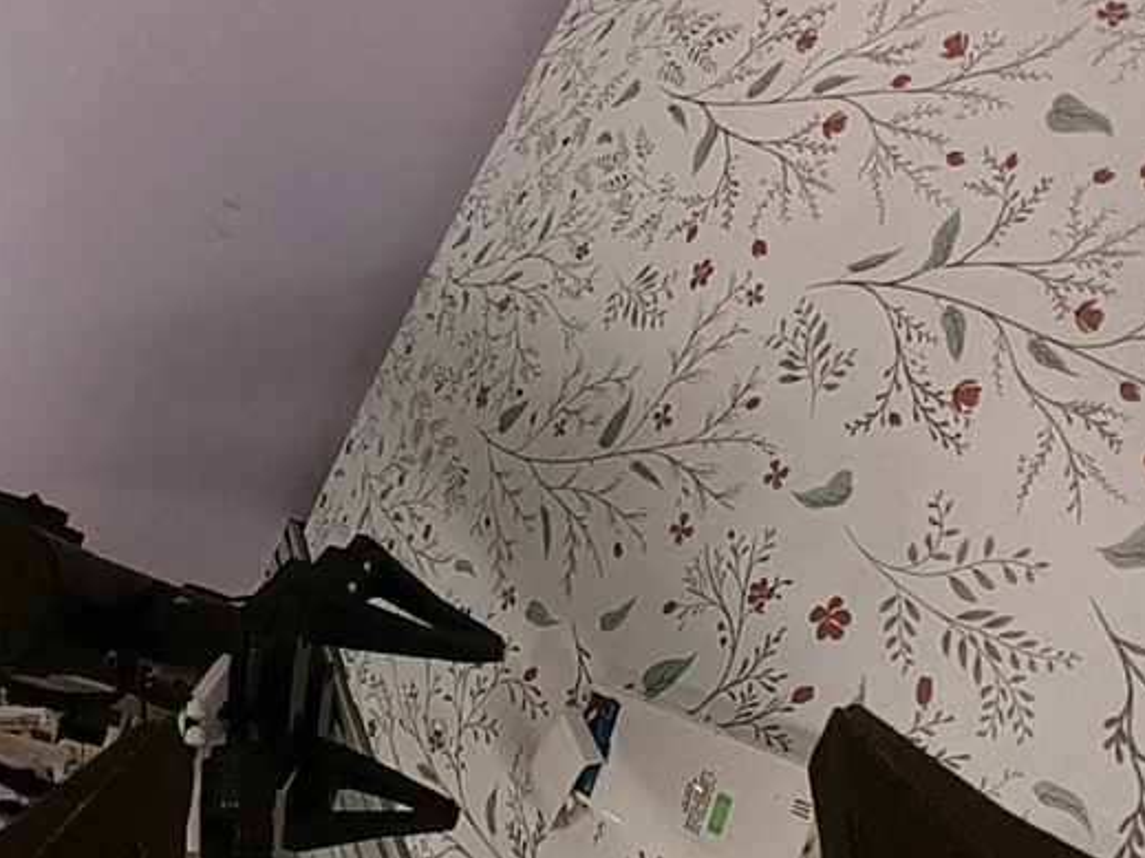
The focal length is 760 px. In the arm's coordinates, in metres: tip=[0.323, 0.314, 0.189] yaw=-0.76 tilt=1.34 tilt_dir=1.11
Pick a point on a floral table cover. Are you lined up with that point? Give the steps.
Floral table cover: pixel (779, 404)
Going straight down, the gripper lands at: (963, 799)
Offset right in the picture: about -0.023 m
Offset up in the picture: about 0.177 m
Picture right, in the arm's axes = (cos(yaw), sin(yaw)) = (cos(-0.76), sin(-0.76)) = (0.725, -0.689)
Picture up, in the arm's axes = (-sin(yaw), cos(yaw)) = (0.689, 0.725)
Move = offset right * picture right + offset up * picture up = -0.023 * (0.725, -0.689) + 0.177 * (0.689, 0.725) = (0.105, 0.144) m
Goal = tip + move = (0.323, 0.314) + (0.105, 0.144) = (0.428, 0.458) m
Distance to move = sqrt(0.105^2 + 0.144^2) = 0.178 m
Lined up (within 0.02 m)? 0.178 >= 0.02, so no
